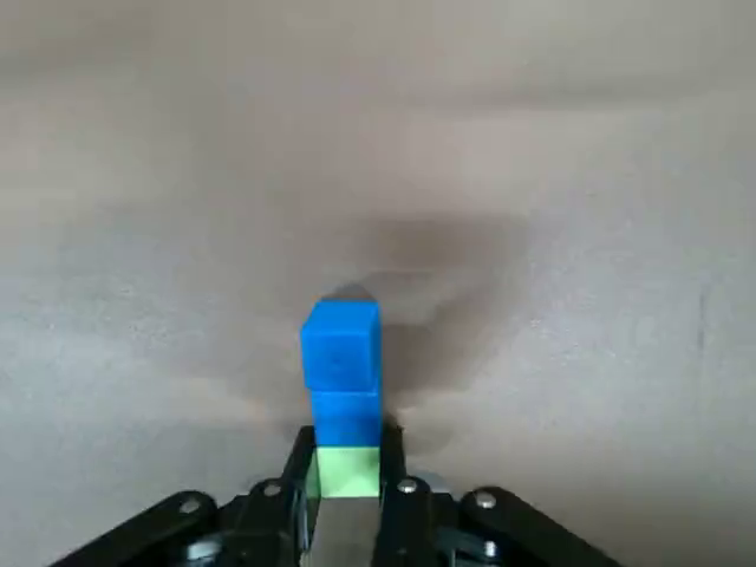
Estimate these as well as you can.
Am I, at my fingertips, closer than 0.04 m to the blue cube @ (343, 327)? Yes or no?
no

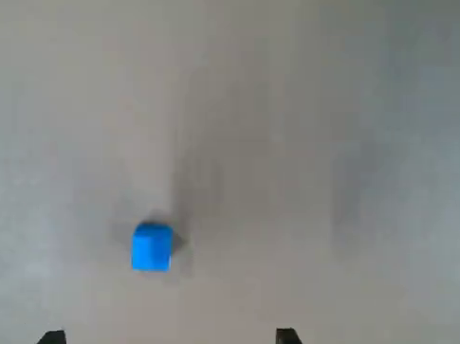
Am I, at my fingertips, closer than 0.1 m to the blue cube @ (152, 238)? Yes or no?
yes

